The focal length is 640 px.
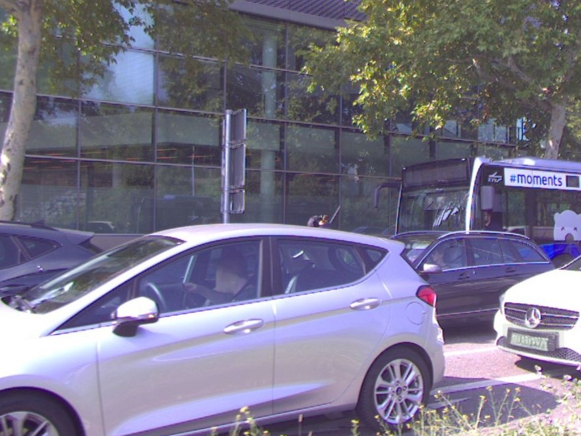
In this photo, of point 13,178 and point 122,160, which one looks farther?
point 122,160

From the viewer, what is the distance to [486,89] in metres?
25.2

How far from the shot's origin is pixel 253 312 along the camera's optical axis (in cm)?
404

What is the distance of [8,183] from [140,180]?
42639 millimetres

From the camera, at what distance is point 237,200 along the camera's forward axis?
48.5 feet

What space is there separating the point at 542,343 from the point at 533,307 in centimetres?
36

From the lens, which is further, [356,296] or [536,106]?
[536,106]

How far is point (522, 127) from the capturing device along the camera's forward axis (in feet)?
81.5

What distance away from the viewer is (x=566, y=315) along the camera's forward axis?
596 centimetres

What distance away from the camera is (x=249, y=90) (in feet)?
108

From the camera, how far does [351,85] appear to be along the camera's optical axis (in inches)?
709

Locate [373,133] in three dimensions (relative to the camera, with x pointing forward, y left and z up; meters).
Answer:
(20.64, -2.73, 2.62)

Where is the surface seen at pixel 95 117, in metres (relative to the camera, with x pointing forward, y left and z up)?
(30.18, 9.01, 4.49)

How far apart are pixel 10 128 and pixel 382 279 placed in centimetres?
1003

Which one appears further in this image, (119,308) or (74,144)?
(74,144)

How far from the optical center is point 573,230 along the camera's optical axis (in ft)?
44.9

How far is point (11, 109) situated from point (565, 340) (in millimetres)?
10682

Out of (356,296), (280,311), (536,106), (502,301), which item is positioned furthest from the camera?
(536,106)

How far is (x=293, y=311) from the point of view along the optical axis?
418 centimetres

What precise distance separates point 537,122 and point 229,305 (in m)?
21.1

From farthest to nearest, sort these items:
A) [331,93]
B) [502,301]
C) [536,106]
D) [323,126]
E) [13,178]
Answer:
[323,126], [536,106], [331,93], [13,178], [502,301]

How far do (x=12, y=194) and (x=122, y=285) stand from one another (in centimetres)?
1016

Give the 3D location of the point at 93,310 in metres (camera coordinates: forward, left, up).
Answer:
(3.77, 1.14, -0.51)
